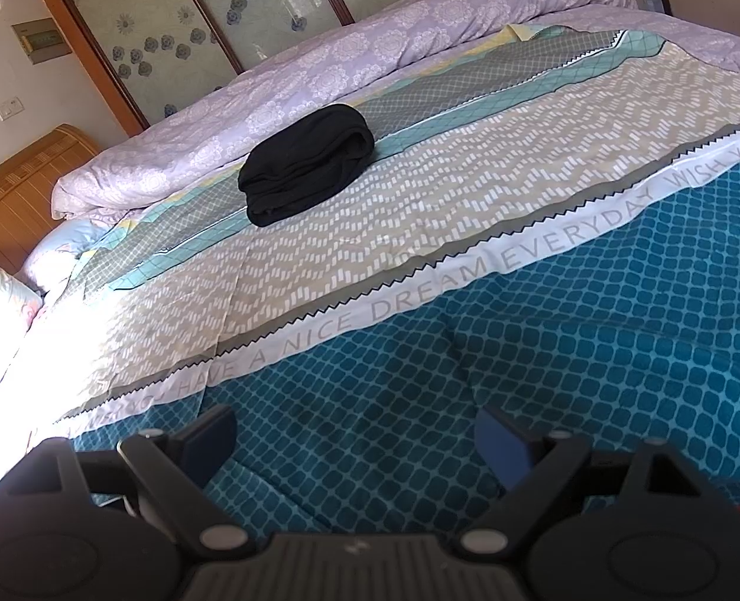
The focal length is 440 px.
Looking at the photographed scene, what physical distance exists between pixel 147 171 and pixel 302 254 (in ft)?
2.727

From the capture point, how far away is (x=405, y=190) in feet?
1.572

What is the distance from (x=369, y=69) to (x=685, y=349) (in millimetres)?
926

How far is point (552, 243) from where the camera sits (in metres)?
0.310

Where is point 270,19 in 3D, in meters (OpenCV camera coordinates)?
(-0.445, -1.291, 1.696)

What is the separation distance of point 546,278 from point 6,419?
798mm

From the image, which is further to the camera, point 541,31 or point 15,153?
point 15,153

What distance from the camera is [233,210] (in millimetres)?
688

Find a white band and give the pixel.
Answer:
(423,291)

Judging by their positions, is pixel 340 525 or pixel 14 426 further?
pixel 14 426

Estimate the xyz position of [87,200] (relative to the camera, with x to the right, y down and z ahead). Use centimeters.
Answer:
(-81.8, -29.7, 107.0)

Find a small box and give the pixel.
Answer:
(39, 40)

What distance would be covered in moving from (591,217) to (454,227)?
12.2 cm

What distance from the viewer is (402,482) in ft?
0.708

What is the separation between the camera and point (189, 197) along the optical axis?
2.929ft

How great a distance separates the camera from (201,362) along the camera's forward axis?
15.57 inches

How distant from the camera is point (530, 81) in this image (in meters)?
0.573

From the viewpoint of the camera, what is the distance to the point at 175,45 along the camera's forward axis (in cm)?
175.6

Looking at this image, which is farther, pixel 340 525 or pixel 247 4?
pixel 247 4
